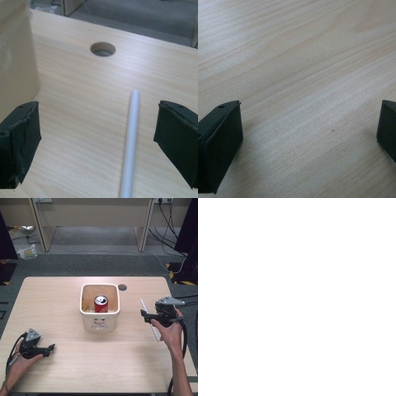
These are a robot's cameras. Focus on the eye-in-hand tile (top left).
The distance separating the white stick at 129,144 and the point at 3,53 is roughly 6.9 inches.
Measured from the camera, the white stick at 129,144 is 8.9 inches away.
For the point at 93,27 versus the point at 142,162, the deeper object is the point at 93,27.
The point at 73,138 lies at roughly 9.0 inches from the camera.
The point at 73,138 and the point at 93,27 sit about 11.0 inches from each other.
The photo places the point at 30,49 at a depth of 8.4 inches.
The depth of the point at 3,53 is 6.5 inches.
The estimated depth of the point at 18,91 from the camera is 8.6 inches.
